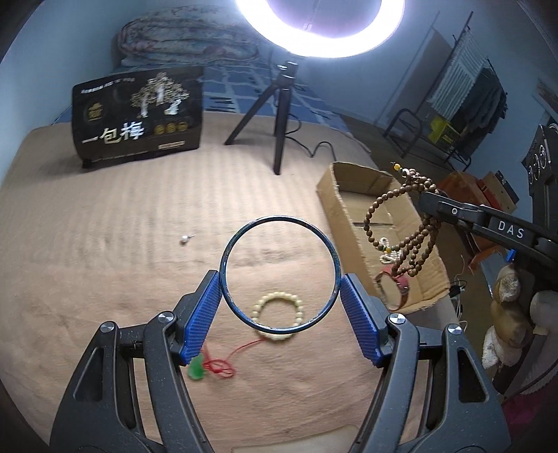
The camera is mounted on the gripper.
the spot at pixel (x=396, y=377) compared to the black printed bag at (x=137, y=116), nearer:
the spot at pixel (x=396, y=377)
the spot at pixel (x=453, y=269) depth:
91.7 centimetres
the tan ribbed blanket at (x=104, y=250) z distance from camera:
20.2 centimetres
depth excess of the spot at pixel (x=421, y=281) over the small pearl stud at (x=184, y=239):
6.1 centimetres
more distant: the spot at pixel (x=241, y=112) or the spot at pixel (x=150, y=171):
the spot at pixel (x=241, y=112)
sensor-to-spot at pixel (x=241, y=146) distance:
41.0 centimetres
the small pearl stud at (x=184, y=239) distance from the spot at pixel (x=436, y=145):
231.9 centimetres
